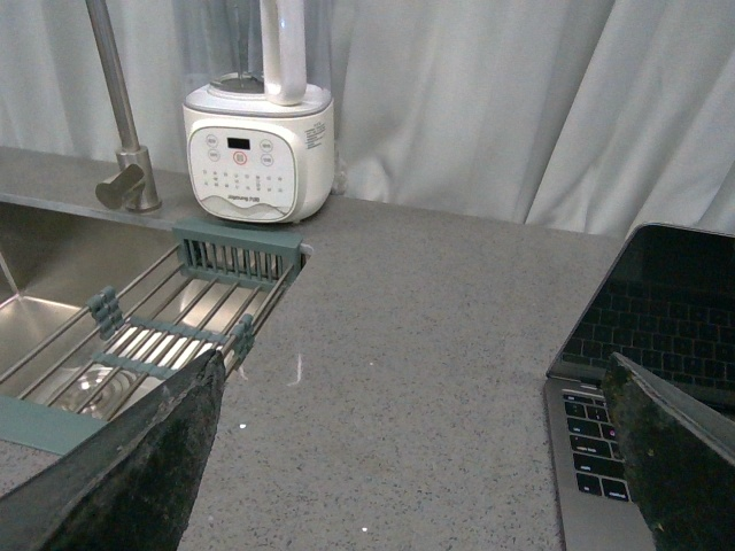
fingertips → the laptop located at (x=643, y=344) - 36.9 cm
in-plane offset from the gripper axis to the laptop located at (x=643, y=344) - right by 22.8 cm / down by 17.5 cm
